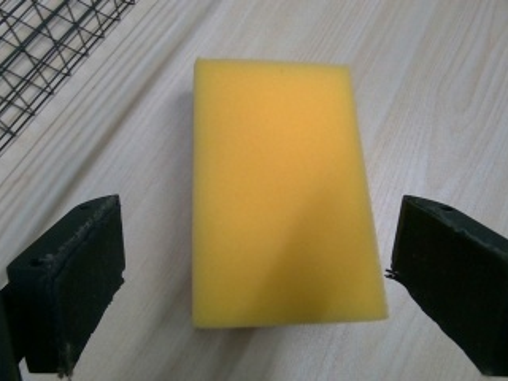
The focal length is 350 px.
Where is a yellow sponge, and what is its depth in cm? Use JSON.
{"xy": [288, 265], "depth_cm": 12.4}
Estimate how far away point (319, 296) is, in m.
0.122
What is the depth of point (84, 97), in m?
0.168
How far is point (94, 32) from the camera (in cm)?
17.8
